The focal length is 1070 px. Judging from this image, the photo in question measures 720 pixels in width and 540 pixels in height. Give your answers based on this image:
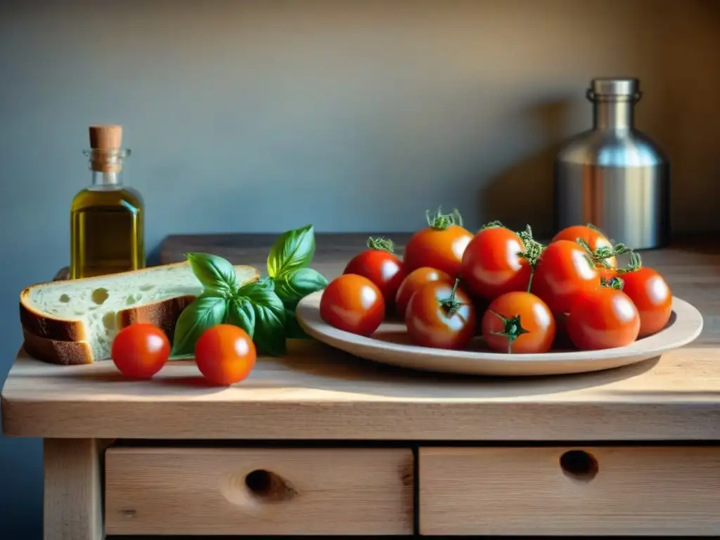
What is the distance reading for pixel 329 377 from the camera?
1072mm

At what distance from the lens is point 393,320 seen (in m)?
1.23

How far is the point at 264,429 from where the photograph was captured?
3.31ft

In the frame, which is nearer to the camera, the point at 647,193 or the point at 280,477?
the point at 280,477

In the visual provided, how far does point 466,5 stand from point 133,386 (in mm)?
1092

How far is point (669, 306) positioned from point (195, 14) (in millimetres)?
1091

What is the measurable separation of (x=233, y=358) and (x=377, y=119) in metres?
0.98

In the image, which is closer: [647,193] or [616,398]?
[616,398]

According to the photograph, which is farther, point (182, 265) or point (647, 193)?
point (647, 193)

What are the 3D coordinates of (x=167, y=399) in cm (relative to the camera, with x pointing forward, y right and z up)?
(101, -18, -12)

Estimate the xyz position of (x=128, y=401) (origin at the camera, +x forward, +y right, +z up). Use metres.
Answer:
(1.00, -0.22, -0.12)

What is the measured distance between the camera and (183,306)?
1207 millimetres

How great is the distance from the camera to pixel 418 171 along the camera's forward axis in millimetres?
1946

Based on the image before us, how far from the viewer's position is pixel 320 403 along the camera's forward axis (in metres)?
1.00

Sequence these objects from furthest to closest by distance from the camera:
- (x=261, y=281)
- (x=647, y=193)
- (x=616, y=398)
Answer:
(x=647, y=193) > (x=261, y=281) > (x=616, y=398)

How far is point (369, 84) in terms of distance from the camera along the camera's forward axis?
6.26 feet

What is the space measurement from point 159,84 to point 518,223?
2.29 feet

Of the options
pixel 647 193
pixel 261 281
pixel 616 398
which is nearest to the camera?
pixel 616 398

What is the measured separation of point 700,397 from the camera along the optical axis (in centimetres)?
100

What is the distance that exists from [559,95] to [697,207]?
33cm

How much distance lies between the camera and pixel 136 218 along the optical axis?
1420 millimetres

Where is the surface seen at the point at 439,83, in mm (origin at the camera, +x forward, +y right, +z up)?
(1910, 142, 334)

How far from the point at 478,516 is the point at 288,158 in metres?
1.03
